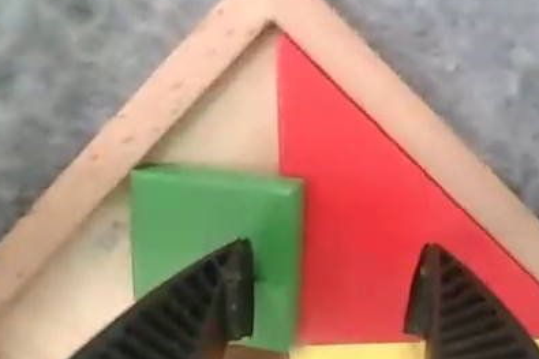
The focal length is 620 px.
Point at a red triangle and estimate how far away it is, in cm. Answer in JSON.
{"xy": [373, 206], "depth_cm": 13.3}
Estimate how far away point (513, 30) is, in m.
0.133
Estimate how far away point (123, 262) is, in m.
0.141
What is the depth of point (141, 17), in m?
0.130
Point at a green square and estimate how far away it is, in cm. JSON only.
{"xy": [190, 212], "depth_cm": 13.0}
